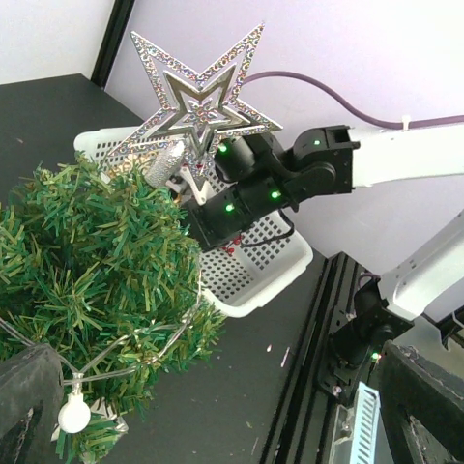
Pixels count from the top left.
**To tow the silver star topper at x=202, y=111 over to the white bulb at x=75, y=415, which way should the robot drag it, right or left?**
left

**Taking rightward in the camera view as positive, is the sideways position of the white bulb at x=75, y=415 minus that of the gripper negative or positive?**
negative

